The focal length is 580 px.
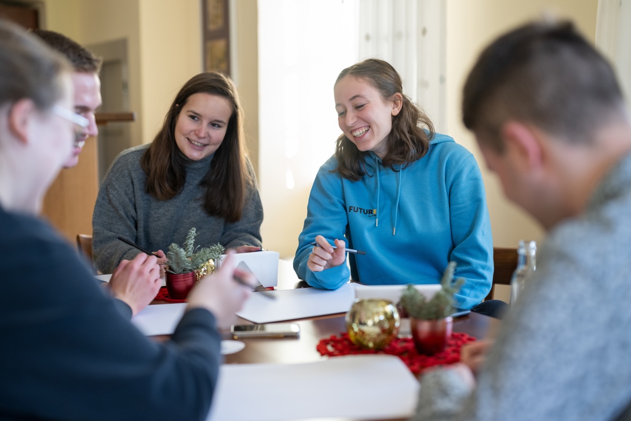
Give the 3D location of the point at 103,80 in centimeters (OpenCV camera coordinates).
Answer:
(-201, -123, 554)

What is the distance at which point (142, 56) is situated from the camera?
4.77 m

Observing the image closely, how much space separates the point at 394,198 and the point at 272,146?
7.36 feet

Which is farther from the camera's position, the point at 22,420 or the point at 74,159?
the point at 74,159

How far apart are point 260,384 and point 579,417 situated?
481 millimetres

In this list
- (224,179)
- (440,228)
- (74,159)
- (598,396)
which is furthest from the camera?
(224,179)

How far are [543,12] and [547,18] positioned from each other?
0.04 metres

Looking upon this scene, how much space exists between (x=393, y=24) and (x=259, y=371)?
2918mm

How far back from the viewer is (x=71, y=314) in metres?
0.64

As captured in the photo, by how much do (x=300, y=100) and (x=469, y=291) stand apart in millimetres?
2759

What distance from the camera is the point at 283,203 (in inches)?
163

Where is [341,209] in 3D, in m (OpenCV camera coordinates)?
(0.09, 0.00, 1.94)

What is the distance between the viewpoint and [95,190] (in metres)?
3.32

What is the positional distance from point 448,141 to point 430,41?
1584 mm

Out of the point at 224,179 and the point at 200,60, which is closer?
the point at 224,179

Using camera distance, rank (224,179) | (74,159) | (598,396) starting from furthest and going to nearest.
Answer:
(224,179) > (74,159) > (598,396)

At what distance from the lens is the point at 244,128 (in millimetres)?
4078

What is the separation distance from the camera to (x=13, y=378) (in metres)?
0.63

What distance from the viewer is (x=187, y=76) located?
4.80 m

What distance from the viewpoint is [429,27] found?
11.0ft

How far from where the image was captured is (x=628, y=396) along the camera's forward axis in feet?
2.13

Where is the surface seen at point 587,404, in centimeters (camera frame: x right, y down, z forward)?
(28, 20, 61)

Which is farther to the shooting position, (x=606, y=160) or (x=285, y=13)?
(x=285, y=13)
